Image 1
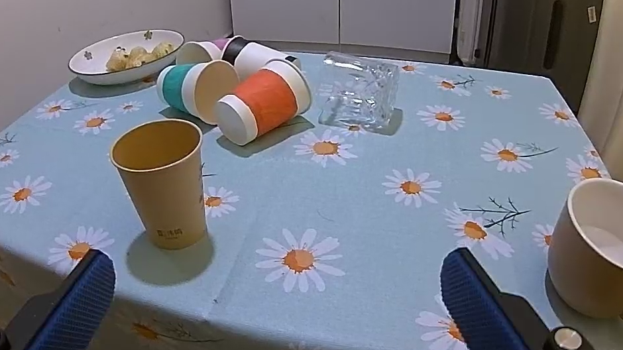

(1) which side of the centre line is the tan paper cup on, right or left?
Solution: left
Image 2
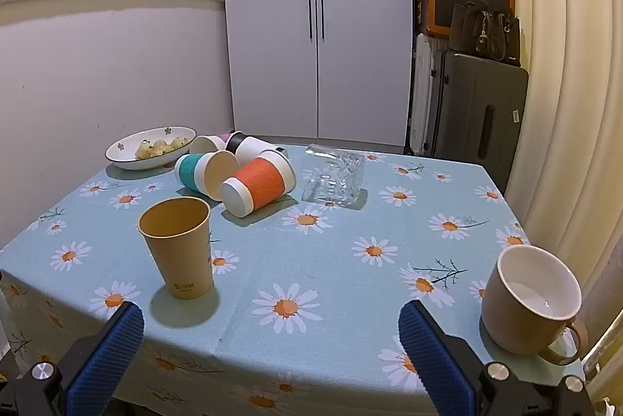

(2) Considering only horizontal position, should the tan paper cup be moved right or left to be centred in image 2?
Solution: right
